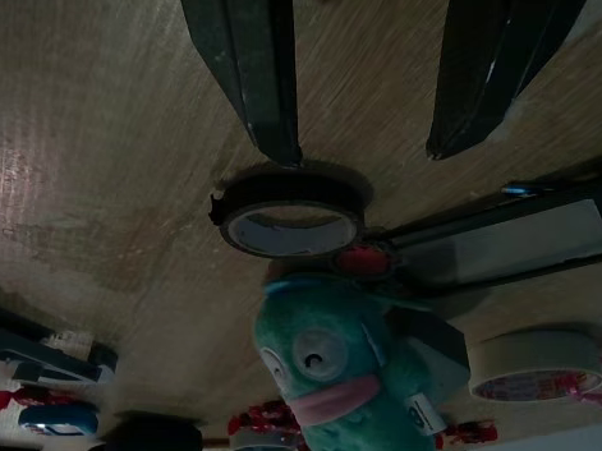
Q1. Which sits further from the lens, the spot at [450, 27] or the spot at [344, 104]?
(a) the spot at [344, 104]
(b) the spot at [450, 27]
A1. a

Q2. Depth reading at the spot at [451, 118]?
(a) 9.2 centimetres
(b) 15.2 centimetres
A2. a

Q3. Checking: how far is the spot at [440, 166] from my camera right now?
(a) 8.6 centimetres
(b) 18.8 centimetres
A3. b

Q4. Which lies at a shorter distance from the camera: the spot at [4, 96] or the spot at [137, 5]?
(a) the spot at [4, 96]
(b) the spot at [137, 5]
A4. b

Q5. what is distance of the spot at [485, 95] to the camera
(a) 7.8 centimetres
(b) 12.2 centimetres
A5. a

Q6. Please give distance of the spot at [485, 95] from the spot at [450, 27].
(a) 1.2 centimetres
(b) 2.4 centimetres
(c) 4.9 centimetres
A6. b

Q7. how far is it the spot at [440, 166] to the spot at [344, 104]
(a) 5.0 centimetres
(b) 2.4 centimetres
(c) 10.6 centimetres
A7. a

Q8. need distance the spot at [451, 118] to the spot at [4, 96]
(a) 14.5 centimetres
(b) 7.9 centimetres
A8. a

